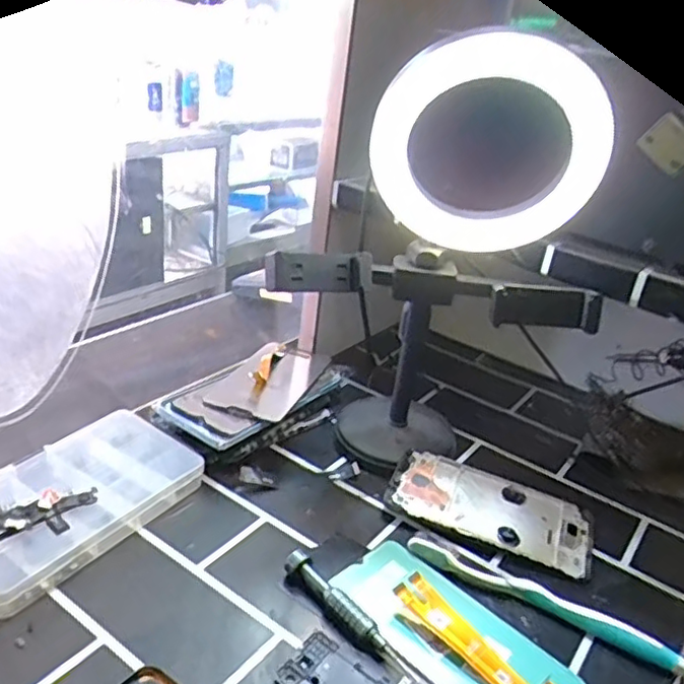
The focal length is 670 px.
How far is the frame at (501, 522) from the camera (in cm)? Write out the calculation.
Opposite edges: (393, 475), (592, 549)
True size ≈ 16.5 cm
Size in the image = √((592 - 393)² + (549 - 475)²) = 212 px
Depth = focal length · true size / size in the image = 670 · 16.5 / 212 = 52.1 cm
